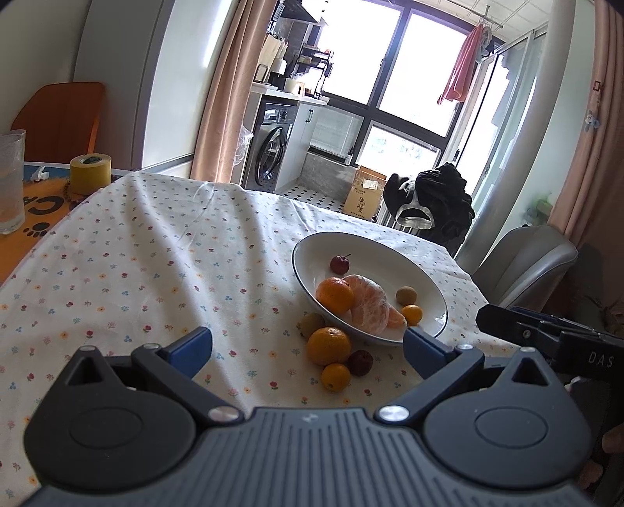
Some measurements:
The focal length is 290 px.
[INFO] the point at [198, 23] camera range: 2.4 feet
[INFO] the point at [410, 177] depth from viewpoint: 4.5 feet
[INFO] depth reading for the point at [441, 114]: 7.6 feet
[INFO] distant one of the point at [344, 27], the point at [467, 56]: the point at [344, 27]
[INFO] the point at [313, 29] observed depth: 7.5 feet
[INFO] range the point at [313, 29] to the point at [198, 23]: 7.4 feet
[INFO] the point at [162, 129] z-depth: 2.9 feet
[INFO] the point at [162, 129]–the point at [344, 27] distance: 8.2 feet
